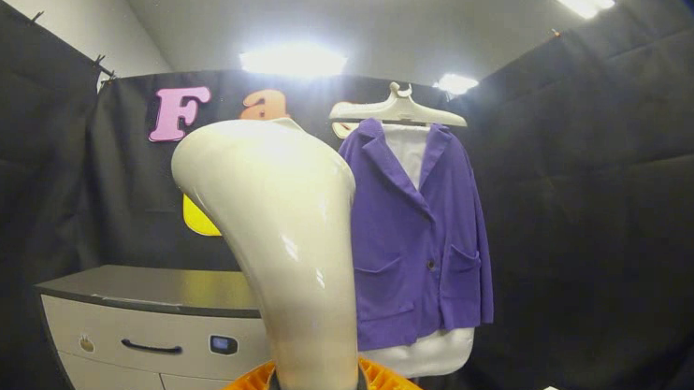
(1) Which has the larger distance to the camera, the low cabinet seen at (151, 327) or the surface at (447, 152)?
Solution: Farther: the surface at (447, 152)
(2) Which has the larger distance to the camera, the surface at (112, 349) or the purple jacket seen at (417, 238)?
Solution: Farther: the purple jacket seen at (417, 238)
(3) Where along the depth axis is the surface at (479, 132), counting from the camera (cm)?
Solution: Maybe 130.0cm.
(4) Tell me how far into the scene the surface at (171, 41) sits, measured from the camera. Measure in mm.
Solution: 2153mm from the camera.
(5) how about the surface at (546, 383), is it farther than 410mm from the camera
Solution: Yes.
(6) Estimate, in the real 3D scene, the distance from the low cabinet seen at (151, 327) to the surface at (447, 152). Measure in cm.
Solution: approx 77.4cm
